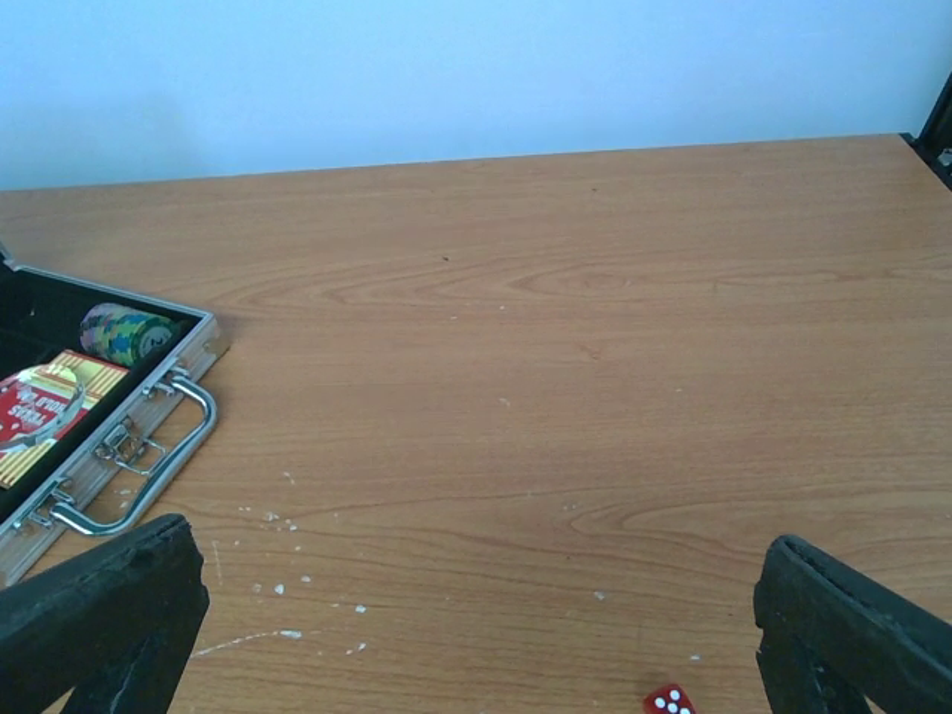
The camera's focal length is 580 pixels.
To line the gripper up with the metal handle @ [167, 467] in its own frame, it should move 0.188 m left and 0.147 m down.
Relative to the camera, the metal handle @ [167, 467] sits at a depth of 0.345 m.
